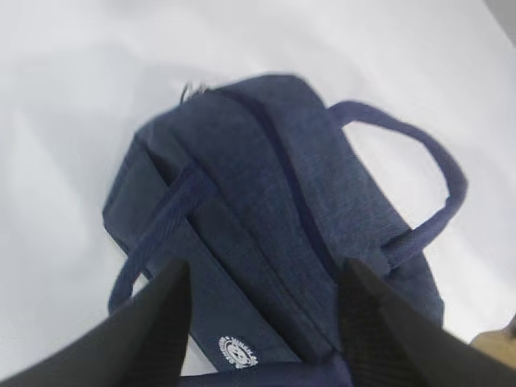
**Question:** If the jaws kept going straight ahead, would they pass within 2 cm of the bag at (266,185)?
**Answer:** Yes

